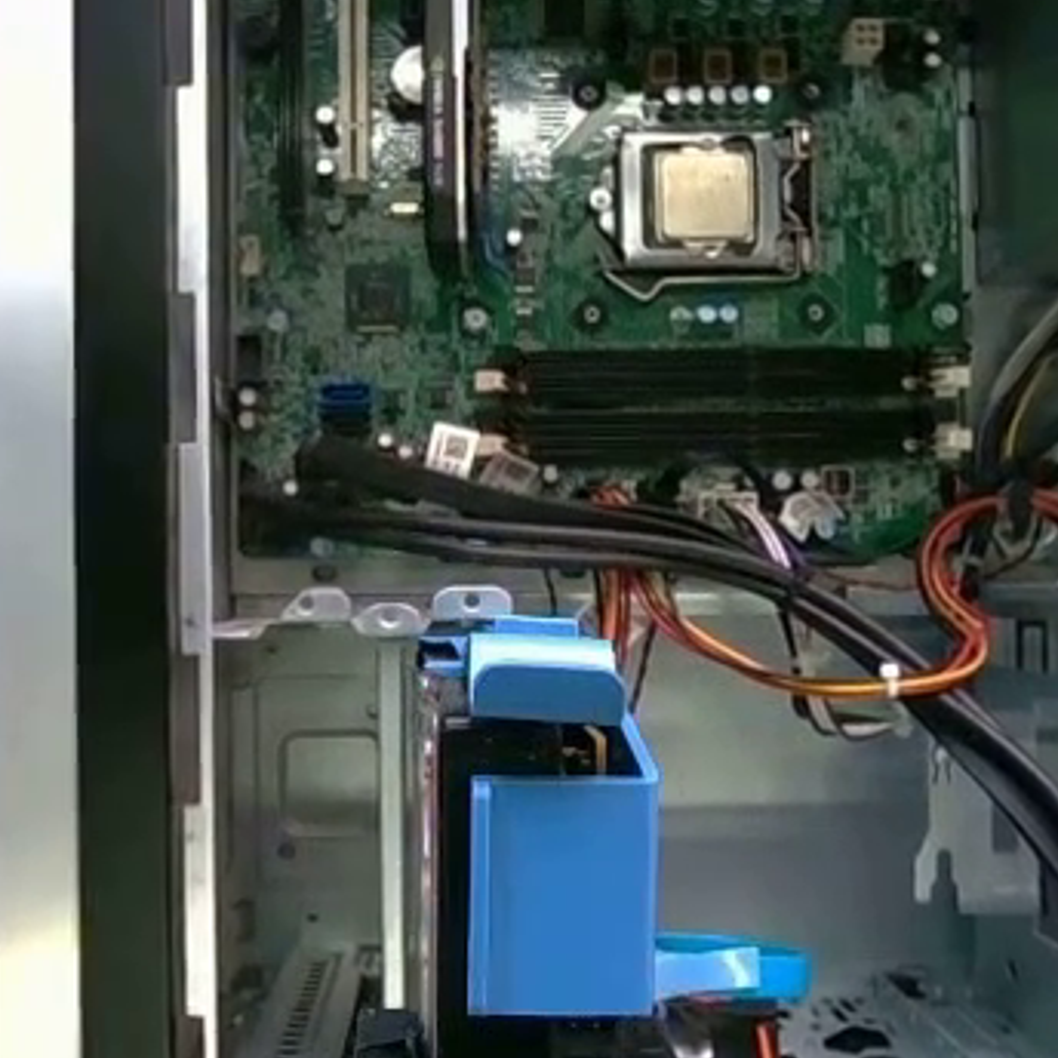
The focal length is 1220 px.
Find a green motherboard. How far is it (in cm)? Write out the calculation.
Position in the image: (598, 106)
Opposite edges: (234, 198), (957, 186)
Size in pixels = √((957 - 234)² + (198 - 186)²) = 723 px
Actual size ≈ 24.2 cm
Depth = focal length · actual size / size in pixels = 1220 · 24.2 / 723 = 40.8 cm
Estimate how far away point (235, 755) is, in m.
0.42
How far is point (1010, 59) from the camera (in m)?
0.39
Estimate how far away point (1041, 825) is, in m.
0.30
